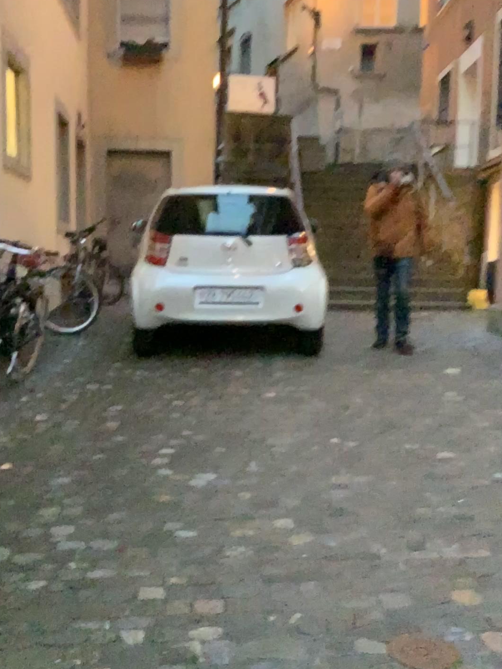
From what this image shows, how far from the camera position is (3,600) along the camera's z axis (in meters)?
2.40

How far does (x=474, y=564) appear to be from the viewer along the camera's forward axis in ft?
8.80

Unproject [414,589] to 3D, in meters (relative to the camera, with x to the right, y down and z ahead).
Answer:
(0.54, 0.84, 2.49)

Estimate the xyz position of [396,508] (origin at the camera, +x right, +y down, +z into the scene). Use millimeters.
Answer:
(612, 731, 3180)

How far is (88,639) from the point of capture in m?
2.18

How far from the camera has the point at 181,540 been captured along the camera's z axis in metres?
2.87

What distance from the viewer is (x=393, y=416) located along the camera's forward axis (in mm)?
4585

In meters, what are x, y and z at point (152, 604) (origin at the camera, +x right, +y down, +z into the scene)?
(-0.32, 0.87, 2.39)

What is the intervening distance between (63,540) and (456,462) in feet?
6.48

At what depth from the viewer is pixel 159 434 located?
4203 millimetres

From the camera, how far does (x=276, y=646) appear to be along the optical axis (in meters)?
2.16

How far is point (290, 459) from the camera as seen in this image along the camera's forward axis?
3.81 m

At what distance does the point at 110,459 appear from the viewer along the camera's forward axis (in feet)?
12.5
